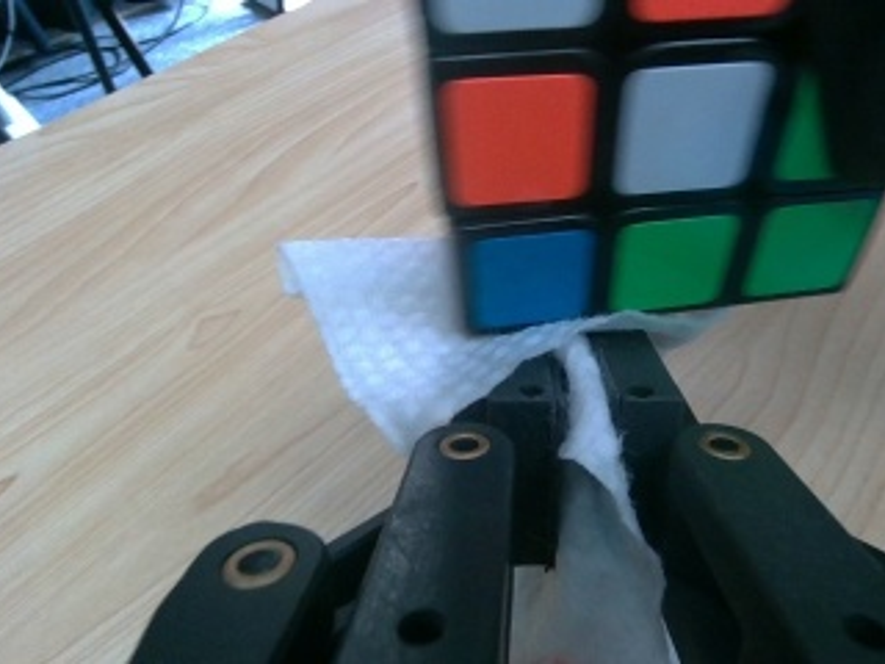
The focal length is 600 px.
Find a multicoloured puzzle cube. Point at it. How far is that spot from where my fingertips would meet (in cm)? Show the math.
Where the fingertips would meet: at (554, 372), depth ≈ 11.4 cm
Multicoloured puzzle cube: at (648, 197), depth ≈ 7.0 cm
Forward = object depth - fingertip depth = 7.0 - 11.4 = -4.4 cm
Right of the fingertips ≈ 0.7 cm
Down from the fingertips ≈ -2.3 cm
Straight-line distance = √(forward² + right² + down²) = √((-4.4)² + 0.7² + (-2.3)²) = 5.0 cm
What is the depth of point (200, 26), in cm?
162.5
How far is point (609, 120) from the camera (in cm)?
6.3
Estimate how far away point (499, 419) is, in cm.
8.1
